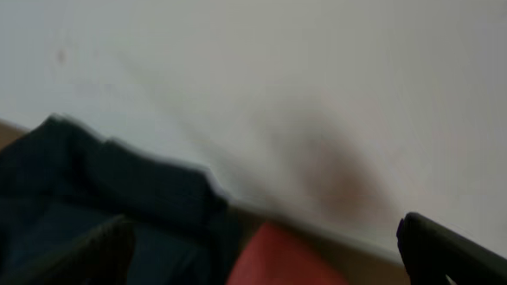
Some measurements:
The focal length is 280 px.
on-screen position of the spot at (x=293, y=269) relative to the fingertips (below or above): Below.
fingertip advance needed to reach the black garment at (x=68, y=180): 0.173 m.
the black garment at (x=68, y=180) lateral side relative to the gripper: Left.
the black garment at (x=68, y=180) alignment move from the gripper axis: Left: 0.214 m, down: 0.109 m.
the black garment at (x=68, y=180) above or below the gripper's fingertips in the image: Above.
